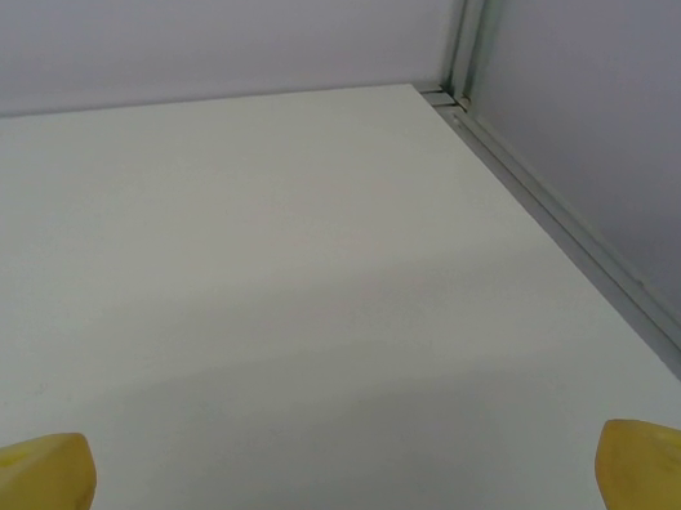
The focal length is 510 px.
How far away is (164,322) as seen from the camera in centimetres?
24.3

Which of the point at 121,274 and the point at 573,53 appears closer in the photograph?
the point at 121,274

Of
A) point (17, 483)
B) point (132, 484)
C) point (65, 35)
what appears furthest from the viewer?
point (65, 35)

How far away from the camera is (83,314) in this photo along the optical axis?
0.243 m

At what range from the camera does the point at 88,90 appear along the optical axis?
38.9 centimetres

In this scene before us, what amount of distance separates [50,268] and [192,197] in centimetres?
9.1

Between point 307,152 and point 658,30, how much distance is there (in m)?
0.231

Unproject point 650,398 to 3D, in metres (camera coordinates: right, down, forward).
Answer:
(0.141, 0.066, 0.230)

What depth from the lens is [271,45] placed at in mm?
404

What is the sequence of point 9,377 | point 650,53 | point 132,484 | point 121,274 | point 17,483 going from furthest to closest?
1. point 650,53
2. point 121,274
3. point 9,377
4. point 132,484
5. point 17,483

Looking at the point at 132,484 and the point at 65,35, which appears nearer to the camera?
the point at 132,484

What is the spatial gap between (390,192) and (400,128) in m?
0.087

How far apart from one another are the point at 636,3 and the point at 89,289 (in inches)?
14.31

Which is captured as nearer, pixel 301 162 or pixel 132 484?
pixel 132 484

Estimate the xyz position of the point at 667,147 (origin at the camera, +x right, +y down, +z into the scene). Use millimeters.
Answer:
(197, -65, 304)

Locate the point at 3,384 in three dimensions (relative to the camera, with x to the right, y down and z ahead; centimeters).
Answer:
(-14.6, 5.6, 21.3)

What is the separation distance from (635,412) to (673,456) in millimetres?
174

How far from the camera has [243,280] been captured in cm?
26.7

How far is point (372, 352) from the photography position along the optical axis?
23.9 cm

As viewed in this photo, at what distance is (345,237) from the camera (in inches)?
11.70

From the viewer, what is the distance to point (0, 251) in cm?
27.0

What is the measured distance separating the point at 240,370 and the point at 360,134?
0.222m

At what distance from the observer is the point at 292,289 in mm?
265
